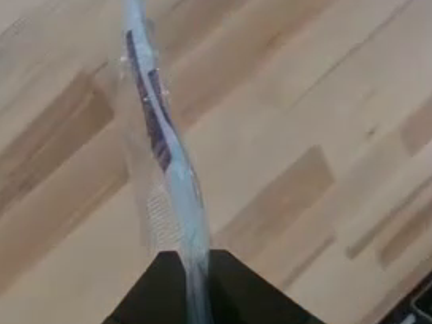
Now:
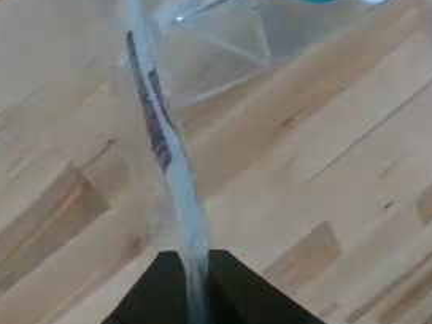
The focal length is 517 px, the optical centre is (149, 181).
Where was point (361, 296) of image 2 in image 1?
[358, 228]
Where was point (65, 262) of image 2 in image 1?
[80, 169]
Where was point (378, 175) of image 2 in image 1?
[361, 100]
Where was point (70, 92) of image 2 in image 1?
[80, 0]
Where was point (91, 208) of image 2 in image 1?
[99, 116]
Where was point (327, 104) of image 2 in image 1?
[307, 25]
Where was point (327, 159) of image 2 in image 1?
[312, 80]
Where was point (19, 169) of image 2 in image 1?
[37, 70]
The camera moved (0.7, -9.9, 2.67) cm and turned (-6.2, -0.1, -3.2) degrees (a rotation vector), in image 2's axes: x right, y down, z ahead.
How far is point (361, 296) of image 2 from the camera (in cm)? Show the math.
Same point in image 1: (358, 228)
Lens distortion: small
Without the rotation = (358, 228) rotated by (6.2, 0.1, 3.2) degrees = (357, 184)
Parallax in y = 184 - 296 = -112 px
Pixels from centre = 184 - 181 = 3 px
Depth = (focal length * move down - pixels from centre * move ahead) / parallax = (517 * (-9.9) - 3 * 2.67) / (-112) = (-5118.3 - 8.01) / (-112) = -5126.31 / (-112) = 45.8 cm
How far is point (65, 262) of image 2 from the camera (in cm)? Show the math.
Same point in image 1: (80, 169)
Lens distortion: small
Without the rotation = (80, 169) rotated by (6.2, 0.1, 3.2) degrees = (83, 109)
Parallax in y = 109 - 262 = -153 px
Pixels from centre = 109 - 181 = -72 px
Depth = (focal length * move down - pixels from centre * move ahead) / parallax = (517 * (-9.9) - (-72) * 2.67) / (-153) = (-5118.3 - (-192.24)) / (-153) = -4926.06 / (-153) = 32.2 cm
